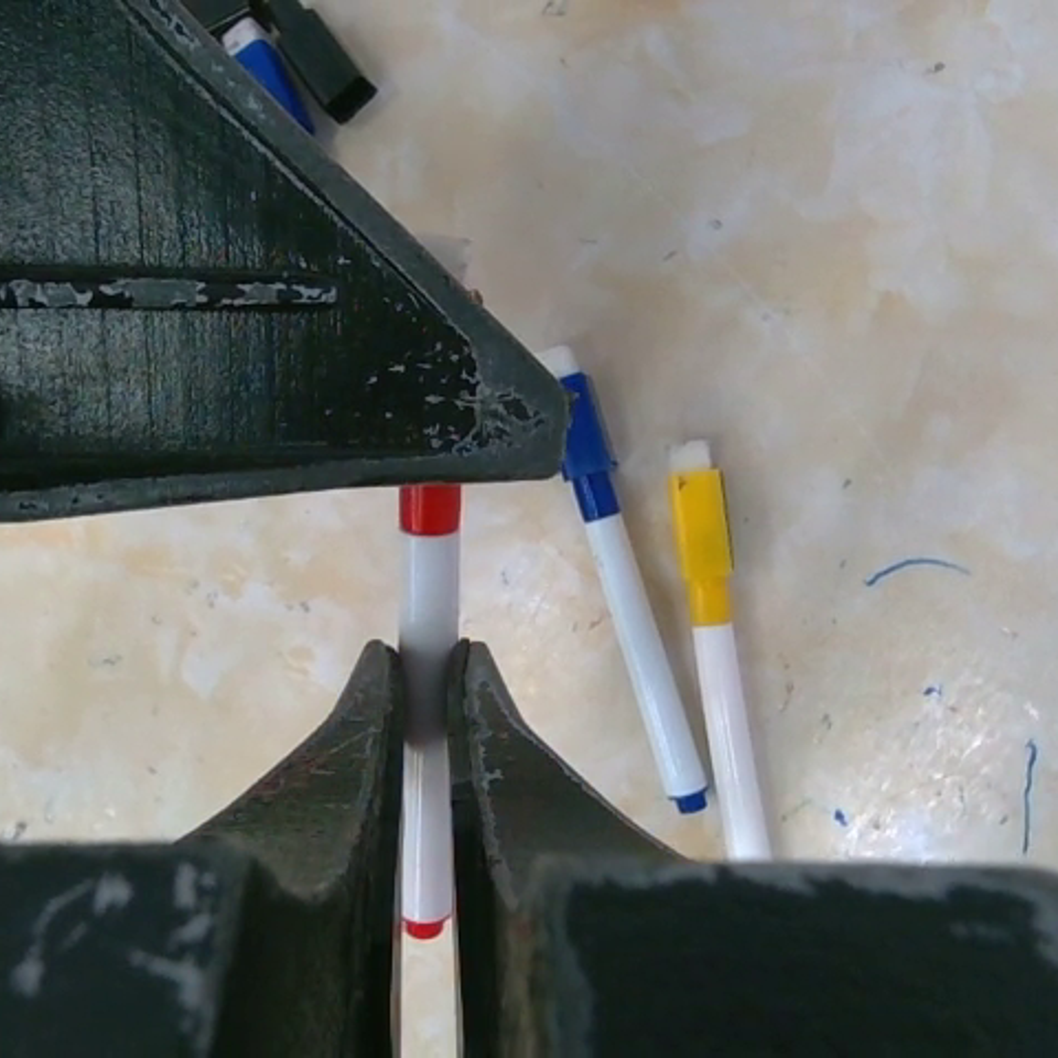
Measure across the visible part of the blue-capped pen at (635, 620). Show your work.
True span ~ 11.2 cm
Edge pixels: (551, 349), (695, 812)
Apparent span = sqrt((695 - 551)**2 + (812 - 349)**2) = 485 px
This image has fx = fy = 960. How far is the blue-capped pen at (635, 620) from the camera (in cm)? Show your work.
Depth = focal length * true span / apparent span = 960 * 11.2 / 485 = 22.2 cm
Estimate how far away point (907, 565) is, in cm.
21.0
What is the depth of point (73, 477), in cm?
10.7
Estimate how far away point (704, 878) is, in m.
0.03
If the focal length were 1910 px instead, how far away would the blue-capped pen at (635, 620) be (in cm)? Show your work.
Depth = focal length * true span / apparent span = 1910 * 11.2 / 485 = 44.1 cm
